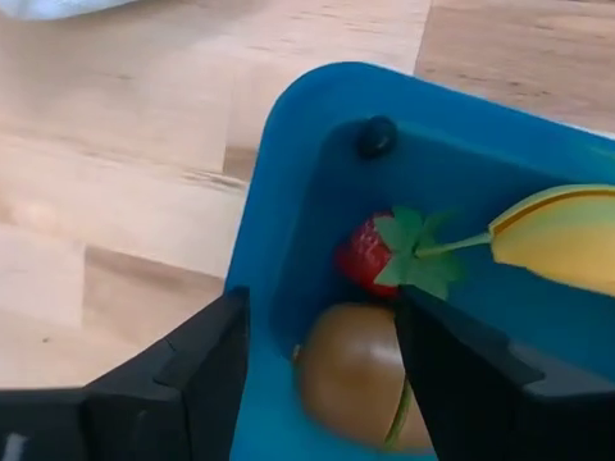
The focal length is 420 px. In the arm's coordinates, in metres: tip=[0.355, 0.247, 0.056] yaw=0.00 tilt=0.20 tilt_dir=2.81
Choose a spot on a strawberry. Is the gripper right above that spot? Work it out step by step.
Strawberry: pixel (378, 263)
Spot straight below the gripper: (341, 250)
Error right in the image ~ 0.013 m
Error up in the image ~ 0.000 m
Image right, in the arm's axes = (cos(yaw), sin(yaw)) = (cos(0.00), sin(0.00)) = (1.000, 0.000)
Image up, in the arm's axes = (-sin(yaw), cos(yaw)) = (0.000, 1.000)
Move = error right * image right + error up * image up = 0.013 * (1.000, 0.000) + 0.000 * (0.000, 1.000) = (0.013, 0.000) m
New position = tip + move = (0.355, 0.247) + (0.013, 0.000) = (0.368, 0.247) m
Length of the move = sqrt(0.013**2 + 0.000**2) = 0.013 m
Lined up (within 0.02 m)? 0.013 < 0.02, so yes
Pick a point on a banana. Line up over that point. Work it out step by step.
Banana: pixel (597, 236)
Spot straight below the gripper: (341, 250)
Error right in the image ~ 0.076 m
Error up in the image ~ 0.013 m
Image right, in the arm's axes = (cos(yaw), sin(yaw)) = (cos(0.00), sin(0.00)) = (1.000, 0.000)
Image up, in the arm's axes = (-sin(yaw), cos(yaw)) = (0.000, 1.000)
Move = error right * image right + error up * image up = 0.076 * (1.000, 0.000) + 0.013 * (0.000, 1.000) = (0.076, 0.013) m
New position = tip + move = (0.355, 0.247) + (0.076, 0.013) = (0.431, 0.260) m
Length of the move = sqrt(0.076**2 + 0.013**2) = 0.077 m
Lined up to begin with (within 0.02 m)? 0.077 >= 0.02, so no
